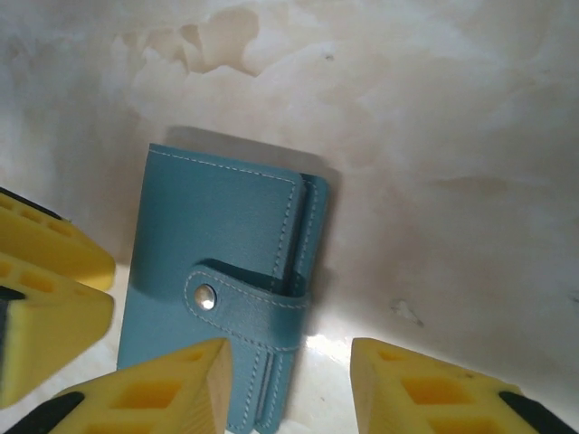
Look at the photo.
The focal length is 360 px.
depth at the card holder @ (217, 271): 0.132 m
Euclidean distance the surface at (430, 386) to the card holder @ (217, 271): 0.083 m
depth at the surface at (329, 35): 0.128 m
camera distance the surface at (169, 346) minus the surface at (430, 386): 0.075 m
camera depth of the surface at (469, 401): 0.062 m
